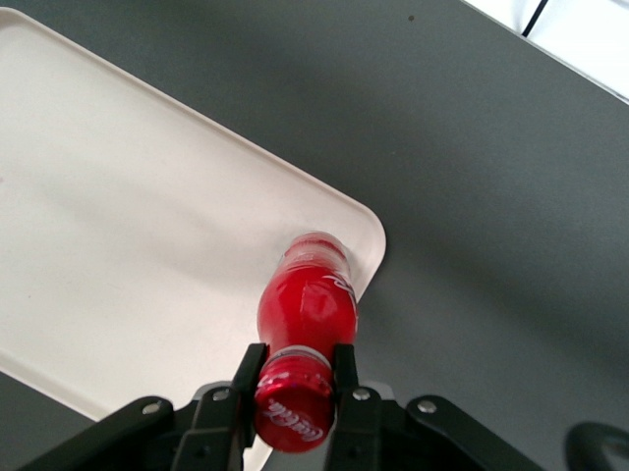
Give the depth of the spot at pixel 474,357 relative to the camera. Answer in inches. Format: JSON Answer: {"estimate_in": 12.8}
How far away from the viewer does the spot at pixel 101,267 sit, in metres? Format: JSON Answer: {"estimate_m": 0.316}
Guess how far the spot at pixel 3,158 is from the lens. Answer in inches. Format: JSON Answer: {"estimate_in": 12.3}
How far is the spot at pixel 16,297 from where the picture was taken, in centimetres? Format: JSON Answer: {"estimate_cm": 31.5}
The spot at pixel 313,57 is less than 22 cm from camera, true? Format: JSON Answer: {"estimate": false}
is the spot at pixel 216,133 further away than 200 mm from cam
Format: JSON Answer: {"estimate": true}
